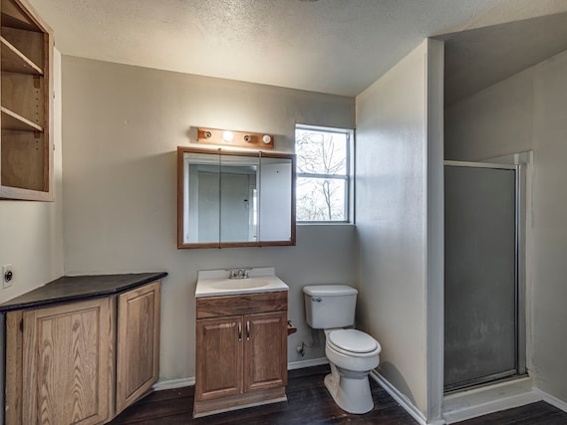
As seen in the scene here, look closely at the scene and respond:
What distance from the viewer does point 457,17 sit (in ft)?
5.23

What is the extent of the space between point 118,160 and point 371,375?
2779mm

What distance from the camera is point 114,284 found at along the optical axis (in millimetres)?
1907

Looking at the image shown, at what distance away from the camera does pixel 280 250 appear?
8.29 ft

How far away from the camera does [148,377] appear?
2.10m

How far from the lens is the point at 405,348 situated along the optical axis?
198 centimetres

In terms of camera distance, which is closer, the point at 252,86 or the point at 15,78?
the point at 15,78

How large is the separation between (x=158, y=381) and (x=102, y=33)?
8.45 feet

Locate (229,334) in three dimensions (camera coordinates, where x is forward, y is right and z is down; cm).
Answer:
(196, -38, 87)

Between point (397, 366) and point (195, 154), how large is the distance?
2322mm

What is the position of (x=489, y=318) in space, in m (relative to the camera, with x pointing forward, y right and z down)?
(2.19, 1.71, 0.87)

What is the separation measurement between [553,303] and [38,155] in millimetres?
3549

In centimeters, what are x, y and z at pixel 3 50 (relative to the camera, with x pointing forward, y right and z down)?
(135, -132, -77)

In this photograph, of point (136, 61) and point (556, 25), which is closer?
point (556, 25)

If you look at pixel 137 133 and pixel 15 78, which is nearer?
pixel 15 78

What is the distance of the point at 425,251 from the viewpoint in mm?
1793

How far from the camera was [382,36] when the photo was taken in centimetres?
178

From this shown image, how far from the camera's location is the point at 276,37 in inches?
71.6

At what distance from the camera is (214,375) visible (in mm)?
1928

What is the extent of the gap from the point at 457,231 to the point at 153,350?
2.57 meters

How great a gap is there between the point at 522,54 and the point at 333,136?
5.12 feet
